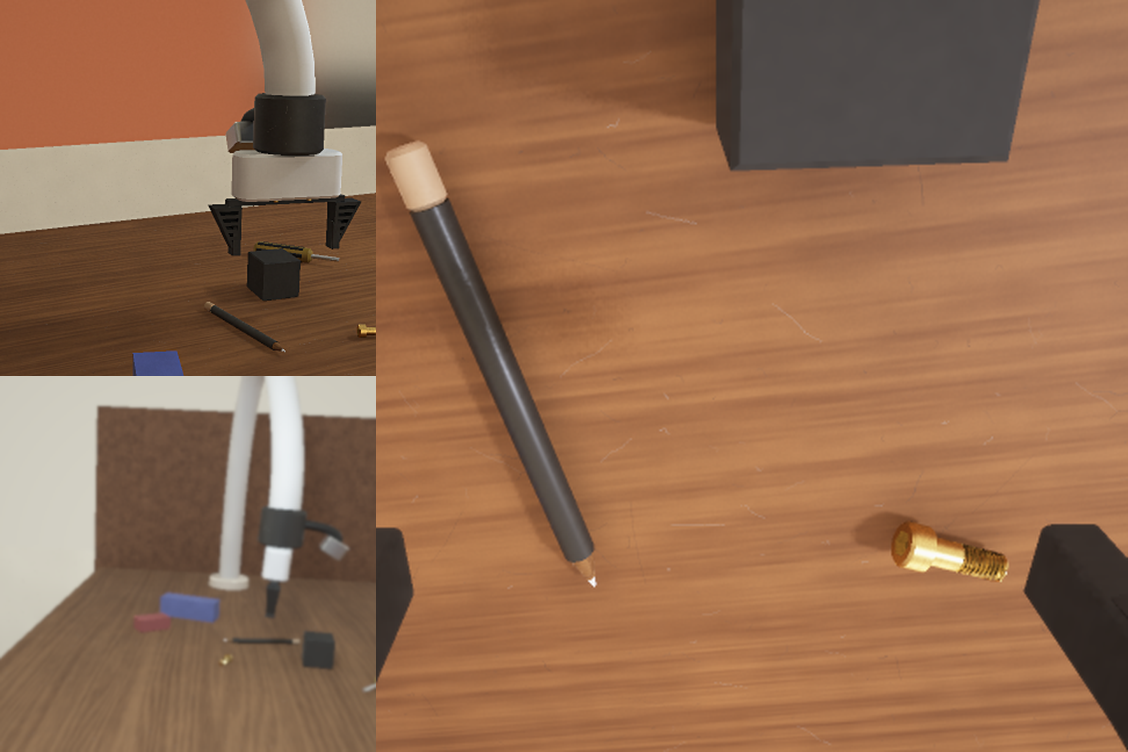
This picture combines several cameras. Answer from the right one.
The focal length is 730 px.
Input: How do I get my jaws over to the cube at (872, 45)? Need all three directions. Use inches. Roughly is fine.
Output: right by 1, up by 3, forward by 1
Input: Gripper pointing at the pen with under 0.8 inches of offset from its axis?
Output: no
Input: Left or right: where is the bolt relative to the jaws?
Output: right
Input: What distance separates the pen from the camera (inches)? Roughly is fine.
Output: 6
